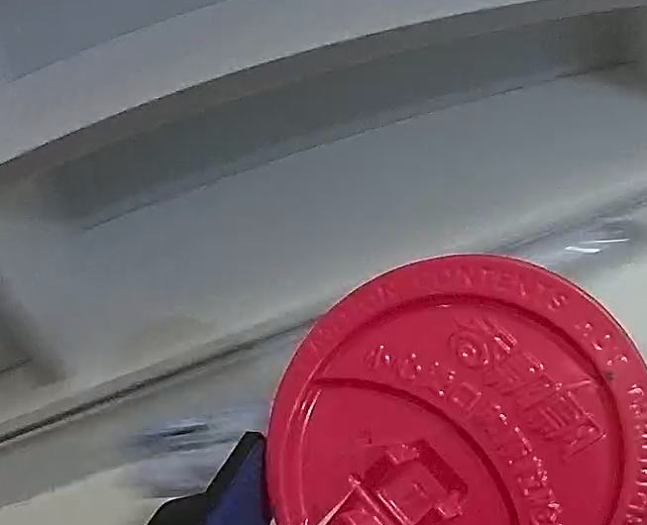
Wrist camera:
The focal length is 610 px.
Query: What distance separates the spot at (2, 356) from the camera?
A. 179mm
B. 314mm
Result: B
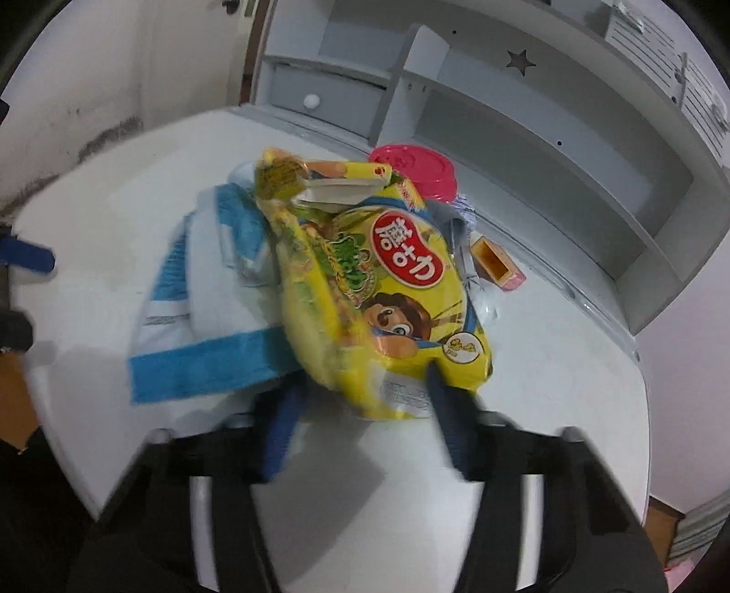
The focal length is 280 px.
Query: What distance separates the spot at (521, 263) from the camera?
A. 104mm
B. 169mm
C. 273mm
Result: C
